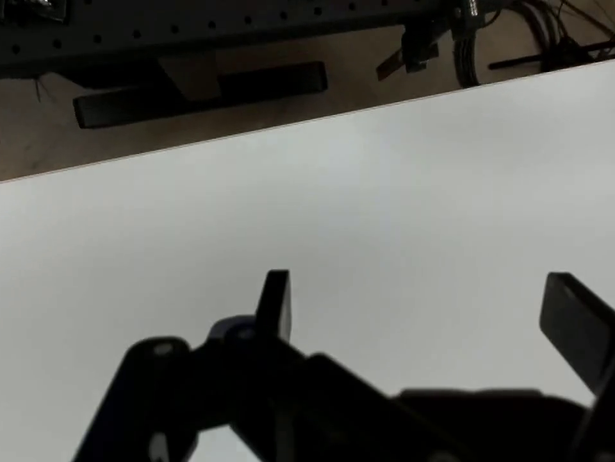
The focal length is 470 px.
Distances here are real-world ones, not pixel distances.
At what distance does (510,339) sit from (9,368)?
56.8 cm

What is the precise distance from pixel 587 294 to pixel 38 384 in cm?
53.8

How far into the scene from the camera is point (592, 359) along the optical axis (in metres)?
0.13

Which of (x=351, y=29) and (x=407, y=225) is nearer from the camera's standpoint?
(x=351, y=29)

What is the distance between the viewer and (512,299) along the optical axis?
574 mm

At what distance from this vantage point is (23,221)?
481mm

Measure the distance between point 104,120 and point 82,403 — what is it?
2.696ft

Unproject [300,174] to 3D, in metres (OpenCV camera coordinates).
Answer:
(-0.007, -0.062, 0.515)

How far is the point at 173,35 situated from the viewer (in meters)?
0.39

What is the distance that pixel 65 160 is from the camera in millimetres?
1256

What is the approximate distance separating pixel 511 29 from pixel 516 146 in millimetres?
1079

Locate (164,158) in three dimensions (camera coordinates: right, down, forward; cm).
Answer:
(-14.6, -7.5, 49.4)

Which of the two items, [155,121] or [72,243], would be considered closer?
[72,243]

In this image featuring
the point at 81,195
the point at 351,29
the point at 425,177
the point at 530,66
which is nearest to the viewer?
the point at 351,29

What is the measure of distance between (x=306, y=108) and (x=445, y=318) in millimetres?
899

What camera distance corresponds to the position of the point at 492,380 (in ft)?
1.92

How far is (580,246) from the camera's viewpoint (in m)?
0.58

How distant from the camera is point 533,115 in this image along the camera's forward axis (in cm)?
54.5

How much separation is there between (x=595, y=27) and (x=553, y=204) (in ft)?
4.08

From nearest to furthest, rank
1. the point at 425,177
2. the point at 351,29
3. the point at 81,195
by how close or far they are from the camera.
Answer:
the point at 351,29 → the point at 81,195 → the point at 425,177

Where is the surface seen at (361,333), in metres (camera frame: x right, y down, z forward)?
(0.064, 0.121, 0.551)

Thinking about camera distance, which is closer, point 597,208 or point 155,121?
point 597,208

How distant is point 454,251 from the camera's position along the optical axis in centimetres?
55.4
